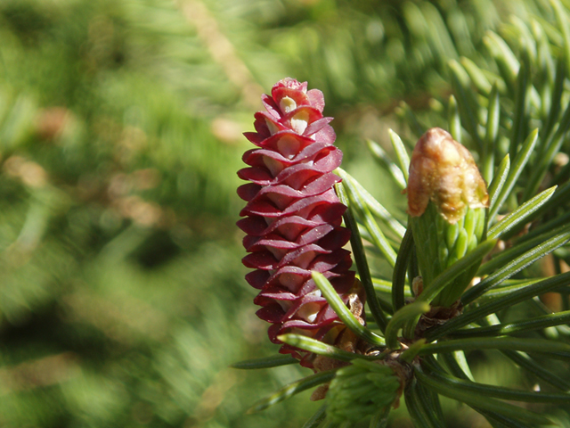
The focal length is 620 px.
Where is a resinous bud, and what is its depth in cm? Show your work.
Location: (445, 208)
Edge pixels: (442, 129), (451, 304)
Size in the image = sqrt((451 - 442)**2 + (304 - 129)**2) = 175 px
Physical size ~ 1.8 cm
Depth = focal length * physical size / size in the image = 620 * 1.8 / 175 = 6.4 cm
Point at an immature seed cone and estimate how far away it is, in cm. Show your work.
Location: (297, 217)
Edge pixels: (286, 80), (310, 366)
Size in the image = sqrt((310 - 286)**2 + (366 - 80)**2) = 287 px
Physical size ~ 3.2 cm
Depth = focal length * physical size / size in the image = 620 * 3.2 / 287 = 6.9 cm
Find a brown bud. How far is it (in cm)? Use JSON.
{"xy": [443, 177], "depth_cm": 6.2}
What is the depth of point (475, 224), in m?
0.064
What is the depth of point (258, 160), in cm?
7.1
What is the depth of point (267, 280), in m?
0.070
